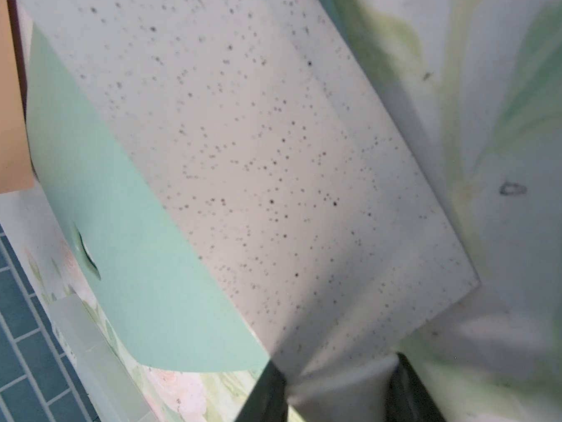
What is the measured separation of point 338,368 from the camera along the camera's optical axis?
0.087 metres

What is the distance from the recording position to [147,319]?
247mm

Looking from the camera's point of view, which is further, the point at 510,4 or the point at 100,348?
the point at 100,348

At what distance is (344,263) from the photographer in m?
0.084

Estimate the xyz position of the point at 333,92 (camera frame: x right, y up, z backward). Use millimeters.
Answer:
(15, 32, -77)

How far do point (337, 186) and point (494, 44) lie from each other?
5.1 cm

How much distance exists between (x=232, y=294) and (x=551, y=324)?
0.090m

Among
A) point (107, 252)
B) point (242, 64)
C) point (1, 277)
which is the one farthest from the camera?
point (1, 277)

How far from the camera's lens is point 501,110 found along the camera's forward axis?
60 millimetres

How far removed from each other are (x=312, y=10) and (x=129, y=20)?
48mm

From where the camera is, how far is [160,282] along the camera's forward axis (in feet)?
0.666

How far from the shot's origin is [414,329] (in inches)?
3.30

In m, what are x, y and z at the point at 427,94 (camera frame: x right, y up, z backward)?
(0.040, 0.029, -0.069)

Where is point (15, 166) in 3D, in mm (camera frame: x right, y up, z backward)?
(-259, 42, -327)

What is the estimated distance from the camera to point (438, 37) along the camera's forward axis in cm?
6.4

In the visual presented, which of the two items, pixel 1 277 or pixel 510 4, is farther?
pixel 1 277

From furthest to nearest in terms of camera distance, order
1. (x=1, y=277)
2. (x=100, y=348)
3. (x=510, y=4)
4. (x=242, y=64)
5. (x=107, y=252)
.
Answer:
(x=1, y=277)
(x=100, y=348)
(x=107, y=252)
(x=242, y=64)
(x=510, y=4)

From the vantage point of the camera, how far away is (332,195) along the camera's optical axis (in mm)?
82

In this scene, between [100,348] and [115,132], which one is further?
[100,348]

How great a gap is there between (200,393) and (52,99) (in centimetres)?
24.1

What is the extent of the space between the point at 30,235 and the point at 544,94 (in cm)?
60.0

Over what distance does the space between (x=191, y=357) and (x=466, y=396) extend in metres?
0.180

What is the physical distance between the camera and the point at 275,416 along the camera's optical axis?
0.076 meters
